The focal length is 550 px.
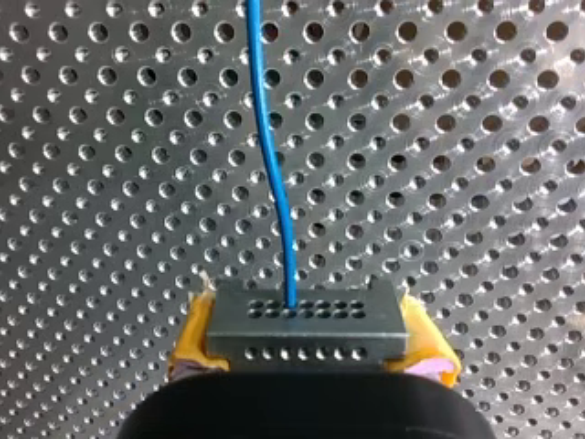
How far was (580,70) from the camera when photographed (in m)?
0.233

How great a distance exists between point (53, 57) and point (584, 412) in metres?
0.353

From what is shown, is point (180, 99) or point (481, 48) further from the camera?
point (180, 99)

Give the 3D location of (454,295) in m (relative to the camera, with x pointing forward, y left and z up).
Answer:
(0.298, -0.088, -0.041)

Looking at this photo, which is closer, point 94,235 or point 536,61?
point 536,61

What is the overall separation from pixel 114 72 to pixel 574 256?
0.247m

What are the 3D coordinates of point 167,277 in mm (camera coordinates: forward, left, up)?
(323, 74, -34)

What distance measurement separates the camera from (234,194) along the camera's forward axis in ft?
0.954

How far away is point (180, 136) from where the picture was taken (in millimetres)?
281

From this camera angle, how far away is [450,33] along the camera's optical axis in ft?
0.773

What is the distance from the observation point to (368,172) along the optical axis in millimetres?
271

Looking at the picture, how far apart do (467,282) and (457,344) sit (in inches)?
1.75

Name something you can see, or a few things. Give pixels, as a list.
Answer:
- blue cable (273, 165)
- grey connector (308, 321)

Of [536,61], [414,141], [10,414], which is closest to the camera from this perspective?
[536,61]

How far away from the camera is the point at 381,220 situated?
0.283 meters

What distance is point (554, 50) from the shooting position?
0.759ft

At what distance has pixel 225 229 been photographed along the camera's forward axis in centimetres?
30.1

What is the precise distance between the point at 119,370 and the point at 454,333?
0.720 feet
